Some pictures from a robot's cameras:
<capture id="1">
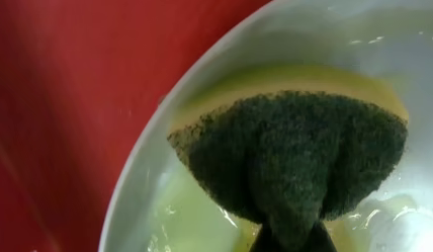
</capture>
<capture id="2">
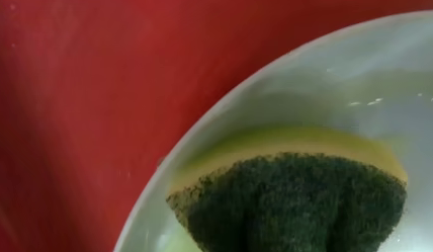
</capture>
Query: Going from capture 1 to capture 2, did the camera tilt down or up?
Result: up
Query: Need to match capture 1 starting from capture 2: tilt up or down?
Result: down
